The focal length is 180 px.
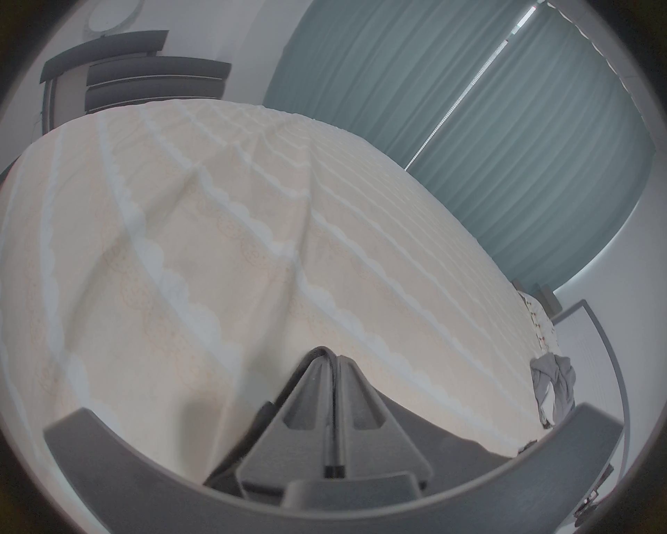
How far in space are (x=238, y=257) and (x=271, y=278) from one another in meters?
0.028

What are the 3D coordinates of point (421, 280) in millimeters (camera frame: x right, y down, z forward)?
(118, 17, 223)

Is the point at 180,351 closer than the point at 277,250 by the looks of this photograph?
Yes

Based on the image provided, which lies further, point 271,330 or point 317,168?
point 317,168

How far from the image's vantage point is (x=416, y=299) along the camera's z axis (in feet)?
0.628

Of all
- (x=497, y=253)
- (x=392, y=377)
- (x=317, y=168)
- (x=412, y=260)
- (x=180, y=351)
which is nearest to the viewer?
(x=180, y=351)

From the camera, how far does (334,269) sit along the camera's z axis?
15.6 cm

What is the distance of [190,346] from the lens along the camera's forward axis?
0.240 ft

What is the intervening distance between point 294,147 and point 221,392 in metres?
0.358

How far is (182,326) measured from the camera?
76 millimetres

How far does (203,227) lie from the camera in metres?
0.114

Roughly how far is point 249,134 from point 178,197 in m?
0.208

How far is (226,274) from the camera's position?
0.345 ft

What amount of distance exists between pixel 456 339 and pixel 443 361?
5.4 cm

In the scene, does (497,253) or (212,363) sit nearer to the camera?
(212,363)

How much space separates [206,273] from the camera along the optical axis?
0.098 metres

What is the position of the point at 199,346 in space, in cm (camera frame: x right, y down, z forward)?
(-6.9, 4.1, 7.6)

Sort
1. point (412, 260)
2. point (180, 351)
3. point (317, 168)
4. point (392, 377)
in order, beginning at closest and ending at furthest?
point (180, 351), point (392, 377), point (412, 260), point (317, 168)

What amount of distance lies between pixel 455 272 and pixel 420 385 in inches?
10.61

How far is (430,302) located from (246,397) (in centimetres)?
20.9

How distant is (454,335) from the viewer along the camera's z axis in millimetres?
192

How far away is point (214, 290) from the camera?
96mm

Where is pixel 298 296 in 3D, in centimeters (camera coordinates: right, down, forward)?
(-2.4, 2.0, 12.4)
